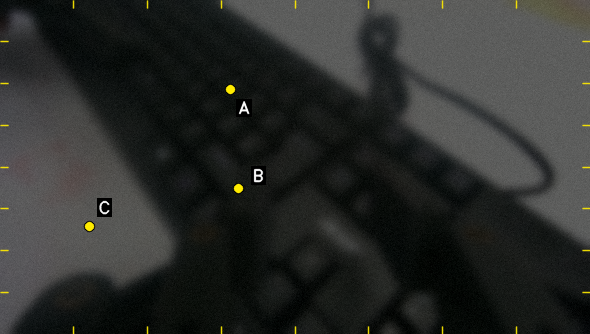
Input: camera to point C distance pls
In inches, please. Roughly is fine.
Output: 6 in
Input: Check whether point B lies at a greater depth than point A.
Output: No
